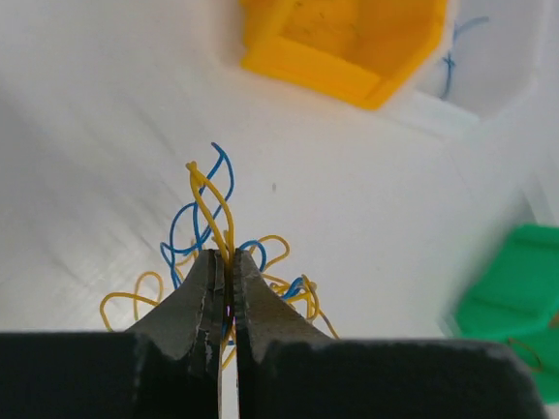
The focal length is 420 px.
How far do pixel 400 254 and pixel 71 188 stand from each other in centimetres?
28.8

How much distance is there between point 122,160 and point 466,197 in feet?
1.126

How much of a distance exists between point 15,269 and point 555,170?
57.2 centimetres

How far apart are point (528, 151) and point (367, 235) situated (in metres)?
0.251

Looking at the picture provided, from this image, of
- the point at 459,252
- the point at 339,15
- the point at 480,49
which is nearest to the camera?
the point at 339,15

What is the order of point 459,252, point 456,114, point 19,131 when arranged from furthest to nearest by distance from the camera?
point 459,252
point 456,114
point 19,131

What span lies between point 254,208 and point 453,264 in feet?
0.785

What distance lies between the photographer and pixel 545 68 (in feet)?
1.657

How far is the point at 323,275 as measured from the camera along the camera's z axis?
0.351 m

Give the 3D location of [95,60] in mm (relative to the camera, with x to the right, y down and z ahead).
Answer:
(-112, -91, 245)

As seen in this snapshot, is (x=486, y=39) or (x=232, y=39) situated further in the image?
(x=486, y=39)

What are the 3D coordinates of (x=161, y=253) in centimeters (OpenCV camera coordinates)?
(-8.0, 2.9, 27.6)

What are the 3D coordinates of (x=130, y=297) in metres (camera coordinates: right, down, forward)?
(-0.098, 0.057, 0.266)

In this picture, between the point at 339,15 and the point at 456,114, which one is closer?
the point at 339,15

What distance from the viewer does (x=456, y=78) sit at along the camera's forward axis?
418 mm

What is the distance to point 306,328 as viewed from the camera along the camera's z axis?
0.079 meters

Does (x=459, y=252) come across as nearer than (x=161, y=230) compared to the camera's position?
No

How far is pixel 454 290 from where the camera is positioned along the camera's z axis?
0.446m

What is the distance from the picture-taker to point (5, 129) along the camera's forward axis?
0.221 meters

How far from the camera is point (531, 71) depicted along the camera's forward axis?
1.180ft

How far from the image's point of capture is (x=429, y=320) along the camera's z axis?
42.8cm

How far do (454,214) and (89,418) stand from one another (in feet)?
1.473

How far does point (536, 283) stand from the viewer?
1.398 ft
